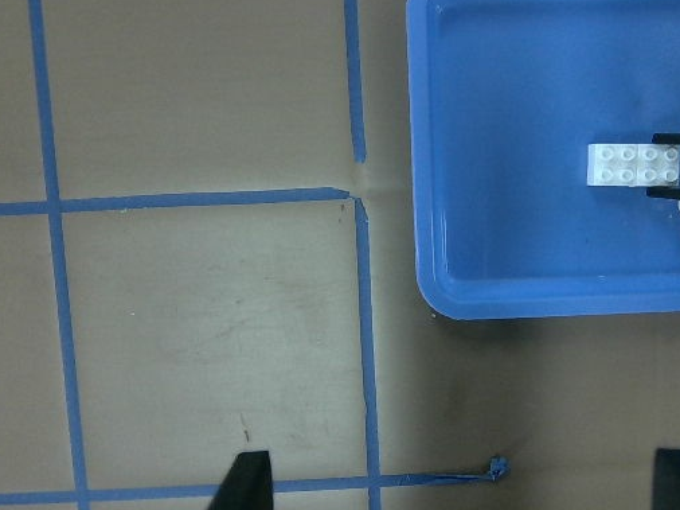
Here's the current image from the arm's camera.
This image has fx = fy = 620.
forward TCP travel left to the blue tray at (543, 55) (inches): 13.5
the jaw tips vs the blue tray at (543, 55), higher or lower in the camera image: lower
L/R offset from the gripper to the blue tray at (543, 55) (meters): 0.083 right
